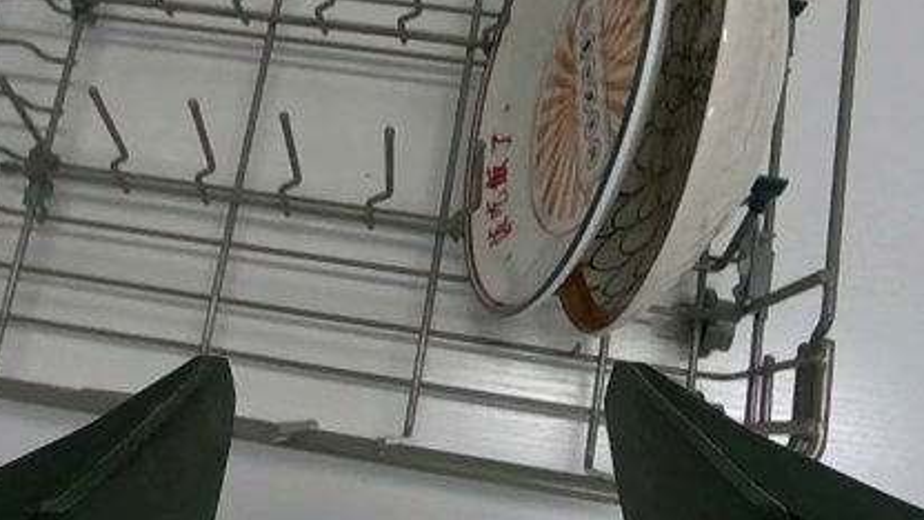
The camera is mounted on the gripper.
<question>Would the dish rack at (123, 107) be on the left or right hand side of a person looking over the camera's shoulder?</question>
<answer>left</answer>
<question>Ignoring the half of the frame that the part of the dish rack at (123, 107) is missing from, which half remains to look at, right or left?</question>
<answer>left</answer>
